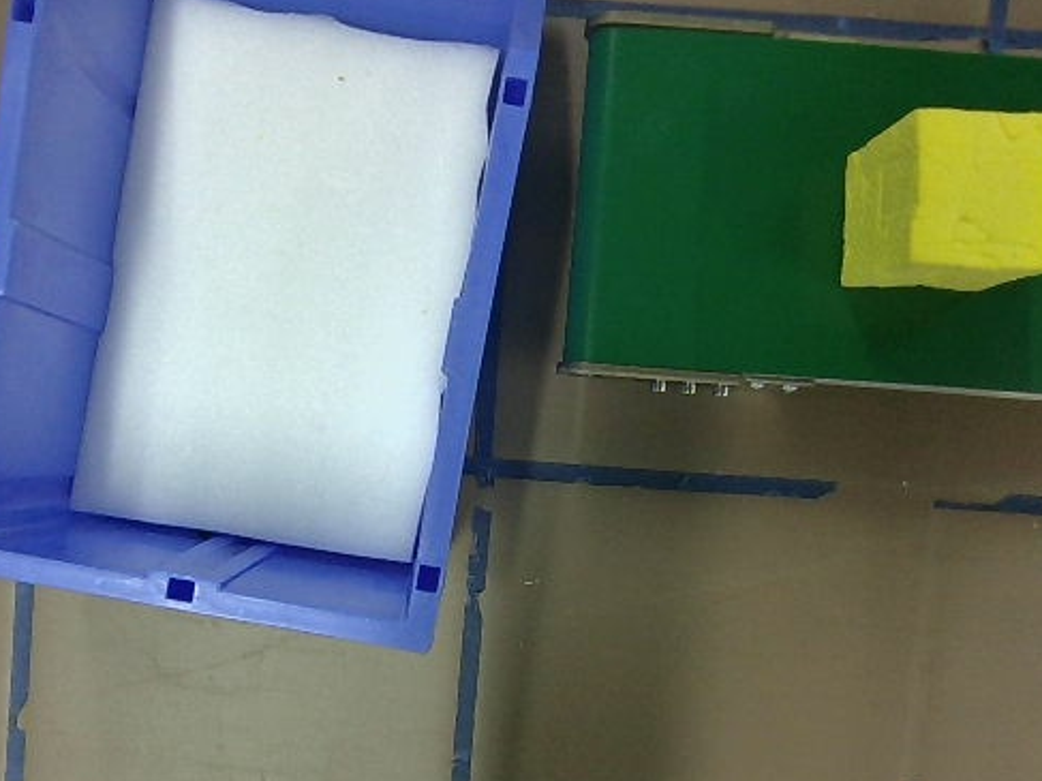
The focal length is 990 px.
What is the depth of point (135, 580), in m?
0.390
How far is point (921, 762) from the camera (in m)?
0.521
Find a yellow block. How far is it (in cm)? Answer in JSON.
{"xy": [957, 193], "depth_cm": 37.2}
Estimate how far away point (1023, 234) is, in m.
0.371
